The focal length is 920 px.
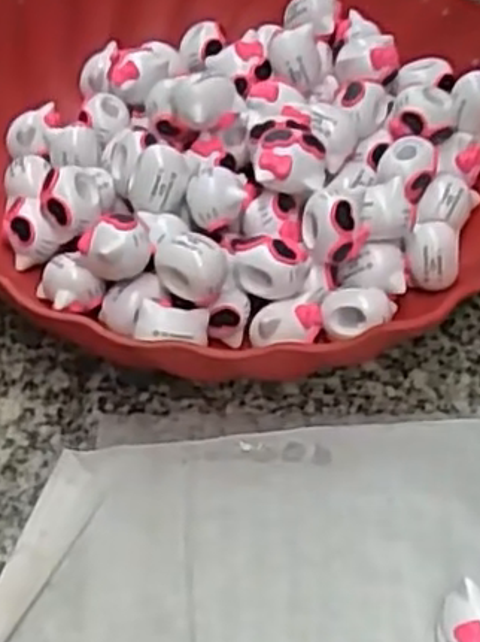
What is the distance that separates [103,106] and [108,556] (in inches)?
8.05

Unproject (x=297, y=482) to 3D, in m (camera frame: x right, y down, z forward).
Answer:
(0.019, 0.054, 0.303)

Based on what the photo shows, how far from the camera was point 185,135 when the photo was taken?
370 millimetres

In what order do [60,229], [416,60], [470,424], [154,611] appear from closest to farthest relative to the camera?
[154,611] < [470,424] < [60,229] < [416,60]

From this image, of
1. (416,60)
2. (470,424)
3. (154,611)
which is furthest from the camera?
(416,60)

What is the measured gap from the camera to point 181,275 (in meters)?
0.31

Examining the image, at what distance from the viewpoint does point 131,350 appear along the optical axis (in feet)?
0.94

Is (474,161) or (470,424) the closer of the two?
(470,424)

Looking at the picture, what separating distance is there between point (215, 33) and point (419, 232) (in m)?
0.16

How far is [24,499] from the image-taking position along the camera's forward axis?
30.0 cm

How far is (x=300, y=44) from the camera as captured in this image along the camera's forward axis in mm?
393

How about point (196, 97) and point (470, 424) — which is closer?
point (470, 424)

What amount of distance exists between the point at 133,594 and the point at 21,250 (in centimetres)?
14.5

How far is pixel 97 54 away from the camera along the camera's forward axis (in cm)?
42.7

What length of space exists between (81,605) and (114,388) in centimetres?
8.5

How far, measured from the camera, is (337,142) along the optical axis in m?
0.37

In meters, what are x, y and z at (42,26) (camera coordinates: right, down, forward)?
(-0.088, -0.129, 0.424)

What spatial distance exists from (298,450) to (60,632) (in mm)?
98

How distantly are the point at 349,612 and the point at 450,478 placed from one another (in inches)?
2.38

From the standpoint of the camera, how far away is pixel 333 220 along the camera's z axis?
0.32 m

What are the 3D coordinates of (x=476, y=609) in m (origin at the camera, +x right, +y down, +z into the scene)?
(0.067, 0.082, 0.256)

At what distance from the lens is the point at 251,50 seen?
399 millimetres
